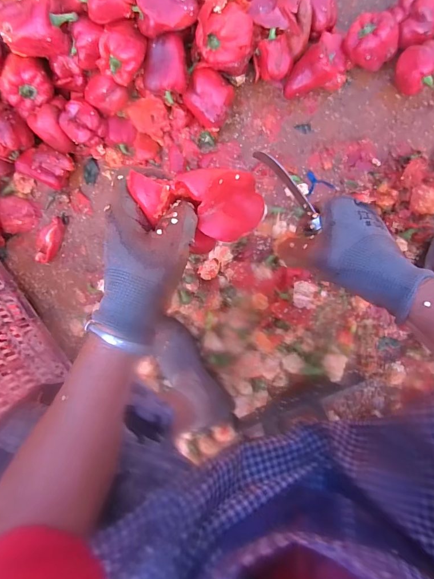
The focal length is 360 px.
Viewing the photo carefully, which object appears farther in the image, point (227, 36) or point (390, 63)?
point (390, 63)

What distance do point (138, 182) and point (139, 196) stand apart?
0.011 meters

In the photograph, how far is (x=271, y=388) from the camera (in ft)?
2.494

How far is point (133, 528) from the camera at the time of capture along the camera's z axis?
13.59 inches

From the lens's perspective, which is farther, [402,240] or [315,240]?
[402,240]

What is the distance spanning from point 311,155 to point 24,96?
1.862ft

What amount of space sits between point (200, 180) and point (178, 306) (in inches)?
17.92

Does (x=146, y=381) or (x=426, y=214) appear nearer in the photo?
(x=426, y=214)

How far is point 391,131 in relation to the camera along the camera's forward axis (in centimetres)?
69.6

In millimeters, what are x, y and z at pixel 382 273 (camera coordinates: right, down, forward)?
(134, -14, 291)

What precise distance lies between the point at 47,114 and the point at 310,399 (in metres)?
0.759

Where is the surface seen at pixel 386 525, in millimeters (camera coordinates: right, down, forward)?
(163, 225, 356)

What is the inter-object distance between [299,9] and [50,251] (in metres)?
0.687

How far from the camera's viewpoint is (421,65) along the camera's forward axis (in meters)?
0.613

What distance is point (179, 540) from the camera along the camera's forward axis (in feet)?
1.187

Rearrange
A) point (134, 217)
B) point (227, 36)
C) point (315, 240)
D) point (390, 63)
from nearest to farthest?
1. point (134, 217)
2. point (315, 240)
3. point (227, 36)
4. point (390, 63)

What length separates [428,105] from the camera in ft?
2.233

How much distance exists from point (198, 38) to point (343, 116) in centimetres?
31.3

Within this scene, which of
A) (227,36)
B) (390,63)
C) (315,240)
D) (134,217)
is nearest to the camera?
(134,217)

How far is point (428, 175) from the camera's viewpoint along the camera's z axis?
633 millimetres

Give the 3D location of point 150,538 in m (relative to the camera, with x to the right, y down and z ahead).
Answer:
(-0.063, 0.235, 0.353)

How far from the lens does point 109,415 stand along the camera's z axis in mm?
299

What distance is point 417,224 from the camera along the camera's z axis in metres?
0.664
